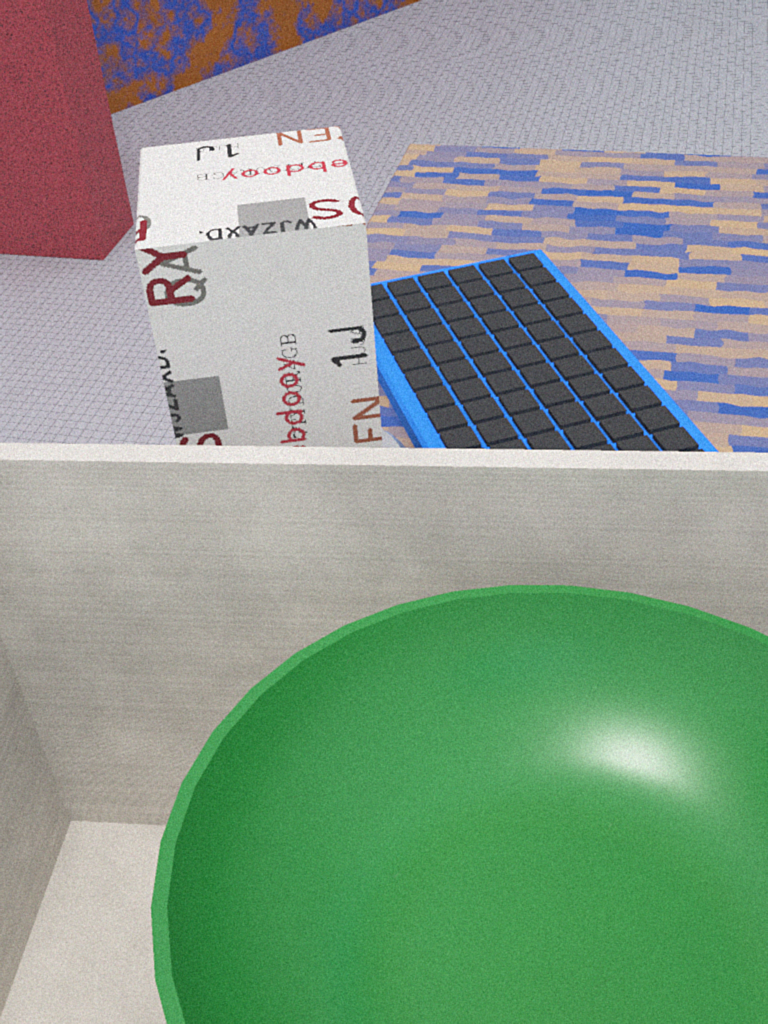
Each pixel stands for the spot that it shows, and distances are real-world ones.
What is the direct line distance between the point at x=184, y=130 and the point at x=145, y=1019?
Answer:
2883 mm
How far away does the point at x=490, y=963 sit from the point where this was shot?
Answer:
253 mm
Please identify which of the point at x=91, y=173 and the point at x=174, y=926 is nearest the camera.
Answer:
the point at x=174, y=926
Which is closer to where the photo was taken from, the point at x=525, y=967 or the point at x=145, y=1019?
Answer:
the point at x=525, y=967
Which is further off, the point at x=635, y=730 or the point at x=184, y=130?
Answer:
the point at x=184, y=130
